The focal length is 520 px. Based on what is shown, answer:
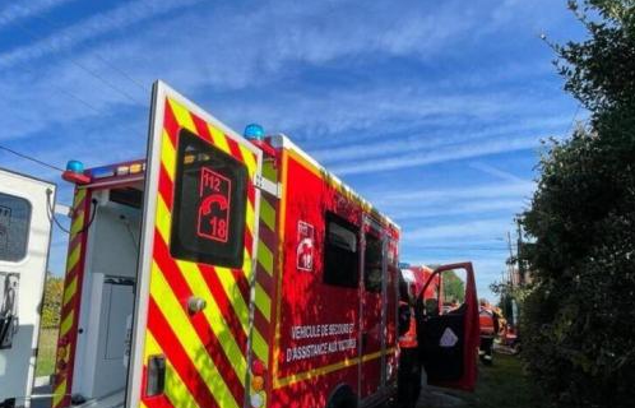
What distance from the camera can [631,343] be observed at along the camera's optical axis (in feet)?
11.0

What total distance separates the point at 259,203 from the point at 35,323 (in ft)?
7.13

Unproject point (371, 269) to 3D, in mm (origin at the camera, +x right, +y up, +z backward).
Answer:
(584, -723, -5786)

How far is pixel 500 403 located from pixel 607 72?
6966 mm

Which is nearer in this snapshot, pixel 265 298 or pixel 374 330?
pixel 265 298

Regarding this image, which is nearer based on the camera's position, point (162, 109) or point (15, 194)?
point (162, 109)

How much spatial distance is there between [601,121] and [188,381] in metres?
3.44

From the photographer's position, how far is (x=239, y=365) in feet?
10.9

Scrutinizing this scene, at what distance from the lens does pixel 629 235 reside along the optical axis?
3446 millimetres

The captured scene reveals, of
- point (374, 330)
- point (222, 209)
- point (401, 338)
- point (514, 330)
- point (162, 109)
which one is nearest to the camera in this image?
point (162, 109)

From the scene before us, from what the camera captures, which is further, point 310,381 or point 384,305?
point 384,305

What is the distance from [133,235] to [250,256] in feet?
5.55

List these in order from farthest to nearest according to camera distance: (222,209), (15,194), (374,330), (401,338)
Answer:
1. (401,338)
2. (374,330)
3. (15,194)
4. (222,209)

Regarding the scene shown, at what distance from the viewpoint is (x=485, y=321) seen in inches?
599

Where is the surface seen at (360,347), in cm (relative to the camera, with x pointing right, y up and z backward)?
(43, -148, -540)

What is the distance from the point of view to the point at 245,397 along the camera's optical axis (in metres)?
3.39

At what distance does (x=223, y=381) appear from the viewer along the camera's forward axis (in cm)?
315

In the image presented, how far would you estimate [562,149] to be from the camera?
6927 millimetres

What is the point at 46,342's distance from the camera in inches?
528

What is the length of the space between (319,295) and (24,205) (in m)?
2.50

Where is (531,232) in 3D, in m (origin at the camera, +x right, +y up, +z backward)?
(2.33, -0.32, -5.93)

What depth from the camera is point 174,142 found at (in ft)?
8.98

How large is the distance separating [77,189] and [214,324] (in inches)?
78.1
